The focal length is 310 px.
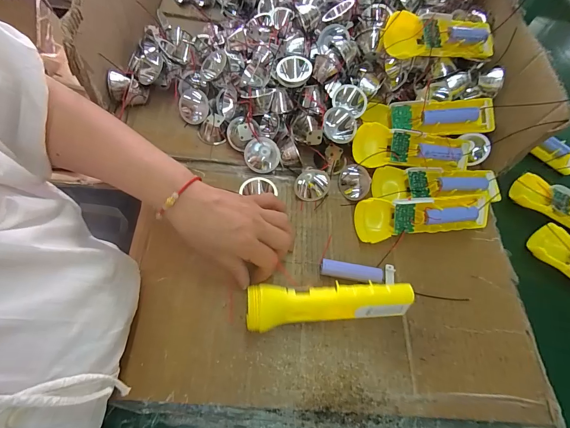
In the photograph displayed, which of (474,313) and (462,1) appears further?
(462,1)

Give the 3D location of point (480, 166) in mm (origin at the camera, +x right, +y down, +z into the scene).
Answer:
(252, -62, 407)

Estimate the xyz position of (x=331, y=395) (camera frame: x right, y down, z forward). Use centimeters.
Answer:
(4.3, 16.8, 28.9)

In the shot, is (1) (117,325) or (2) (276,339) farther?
(2) (276,339)

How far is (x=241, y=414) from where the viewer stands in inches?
11.02

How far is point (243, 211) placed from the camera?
296mm

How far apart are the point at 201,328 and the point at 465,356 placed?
10.31 inches

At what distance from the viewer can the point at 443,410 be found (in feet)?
0.947

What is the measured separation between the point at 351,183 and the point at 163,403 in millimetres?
304

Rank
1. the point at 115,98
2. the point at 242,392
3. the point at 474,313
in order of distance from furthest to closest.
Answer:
the point at 115,98 → the point at 474,313 → the point at 242,392

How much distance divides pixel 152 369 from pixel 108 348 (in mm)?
73

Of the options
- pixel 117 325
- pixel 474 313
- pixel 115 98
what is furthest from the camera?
pixel 115 98

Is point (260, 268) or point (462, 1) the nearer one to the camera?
point (260, 268)

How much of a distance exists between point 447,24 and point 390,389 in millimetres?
397

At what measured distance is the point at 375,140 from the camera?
0.372m

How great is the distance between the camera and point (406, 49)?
34.2 cm

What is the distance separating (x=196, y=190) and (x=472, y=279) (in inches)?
12.26

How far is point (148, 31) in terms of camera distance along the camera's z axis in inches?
16.40

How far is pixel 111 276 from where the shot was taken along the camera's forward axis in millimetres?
256

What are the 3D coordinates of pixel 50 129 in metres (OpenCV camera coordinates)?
(-0.202, -0.073, 0.254)

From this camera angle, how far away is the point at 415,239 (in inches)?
14.46

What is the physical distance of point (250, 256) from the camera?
0.291 metres

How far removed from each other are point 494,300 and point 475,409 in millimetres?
111
